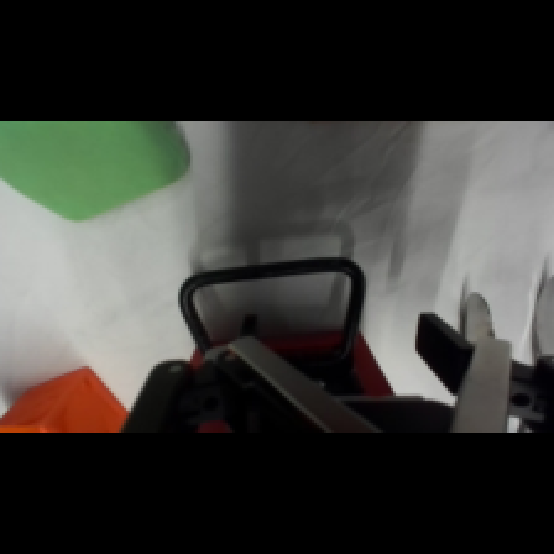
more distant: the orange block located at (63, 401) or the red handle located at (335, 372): The orange block
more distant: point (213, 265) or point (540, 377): Point (213, 265)
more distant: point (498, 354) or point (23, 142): Point (23, 142)
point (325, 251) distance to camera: 8 in
